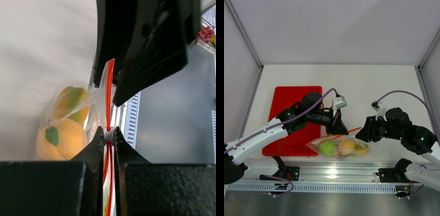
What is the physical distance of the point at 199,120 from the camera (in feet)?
1.99

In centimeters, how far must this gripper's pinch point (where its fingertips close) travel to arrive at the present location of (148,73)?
6.7

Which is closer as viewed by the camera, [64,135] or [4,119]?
[64,135]

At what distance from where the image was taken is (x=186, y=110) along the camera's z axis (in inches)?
23.07

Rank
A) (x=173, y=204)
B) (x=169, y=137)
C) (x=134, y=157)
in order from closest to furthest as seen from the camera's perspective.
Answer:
(x=173, y=204), (x=134, y=157), (x=169, y=137)

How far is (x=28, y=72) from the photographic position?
384 mm

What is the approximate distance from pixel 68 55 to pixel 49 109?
0.488 feet

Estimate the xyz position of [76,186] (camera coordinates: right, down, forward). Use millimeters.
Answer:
(-6, 14, 32)

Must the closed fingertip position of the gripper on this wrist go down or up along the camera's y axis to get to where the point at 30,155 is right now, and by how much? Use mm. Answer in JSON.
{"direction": "down", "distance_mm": 73}

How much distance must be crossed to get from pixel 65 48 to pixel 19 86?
149 millimetres

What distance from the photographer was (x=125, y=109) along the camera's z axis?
1.553ft

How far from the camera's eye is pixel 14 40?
15.25 inches

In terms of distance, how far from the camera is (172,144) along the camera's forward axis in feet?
1.71

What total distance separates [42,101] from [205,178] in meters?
0.38

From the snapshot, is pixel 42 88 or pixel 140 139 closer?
pixel 42 88

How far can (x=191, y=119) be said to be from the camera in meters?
0.59

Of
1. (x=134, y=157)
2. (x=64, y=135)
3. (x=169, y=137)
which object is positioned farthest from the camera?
(x=169, y=137)

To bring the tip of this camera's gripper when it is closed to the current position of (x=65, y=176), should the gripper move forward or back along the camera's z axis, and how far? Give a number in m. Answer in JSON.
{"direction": "back", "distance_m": 0.116}

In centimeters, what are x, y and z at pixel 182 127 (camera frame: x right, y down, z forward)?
(24.0, 6.2, 55.8)

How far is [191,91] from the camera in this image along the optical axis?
0.62m

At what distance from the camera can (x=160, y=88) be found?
0.56 m

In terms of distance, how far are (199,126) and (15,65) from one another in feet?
1.89

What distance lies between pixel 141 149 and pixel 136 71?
33.8cm

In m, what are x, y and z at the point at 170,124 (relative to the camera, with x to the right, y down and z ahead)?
(0.193, 0.052, 0.536)

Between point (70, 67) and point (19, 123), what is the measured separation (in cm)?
17.5

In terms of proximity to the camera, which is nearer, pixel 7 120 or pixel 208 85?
pixel 7 120

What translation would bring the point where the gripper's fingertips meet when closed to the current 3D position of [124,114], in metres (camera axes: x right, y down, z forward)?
(0.044, -0.003, 0.319)
